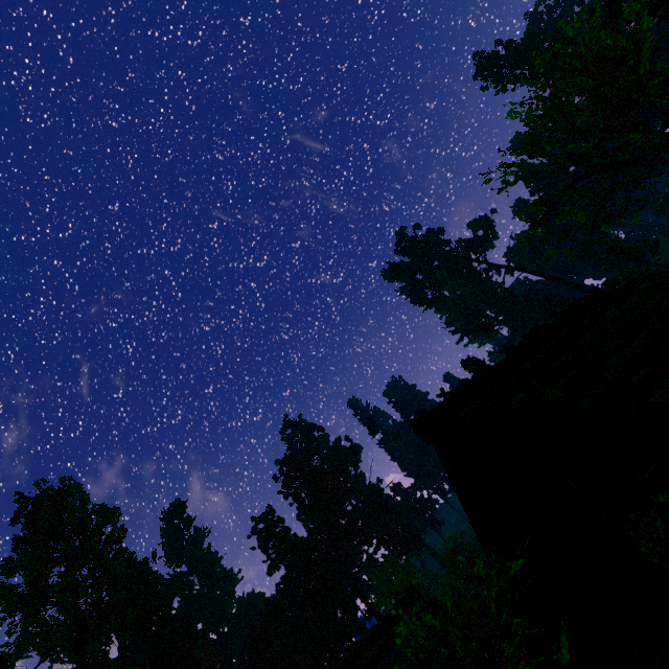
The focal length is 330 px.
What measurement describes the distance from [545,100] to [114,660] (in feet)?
277

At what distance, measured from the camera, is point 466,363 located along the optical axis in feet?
167

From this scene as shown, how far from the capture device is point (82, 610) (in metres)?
39.7

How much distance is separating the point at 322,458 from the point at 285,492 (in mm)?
15097

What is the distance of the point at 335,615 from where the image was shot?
48531 millimetres

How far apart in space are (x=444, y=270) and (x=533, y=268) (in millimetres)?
18391

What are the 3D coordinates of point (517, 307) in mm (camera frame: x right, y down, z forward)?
(40070, -5822, 73062)

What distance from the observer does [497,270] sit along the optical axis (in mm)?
79938

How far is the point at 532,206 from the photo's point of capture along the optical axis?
17281mm

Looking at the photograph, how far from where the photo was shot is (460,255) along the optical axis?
2968 inches

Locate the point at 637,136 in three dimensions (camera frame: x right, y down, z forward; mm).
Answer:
(12213, -7995, 13500)

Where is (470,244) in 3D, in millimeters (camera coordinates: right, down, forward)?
(31198, -20679, 76500)

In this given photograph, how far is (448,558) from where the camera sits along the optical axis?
46938 mm

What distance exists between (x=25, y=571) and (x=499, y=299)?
91.4 metres

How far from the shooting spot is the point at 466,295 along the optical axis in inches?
3081

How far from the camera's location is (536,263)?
6812cm
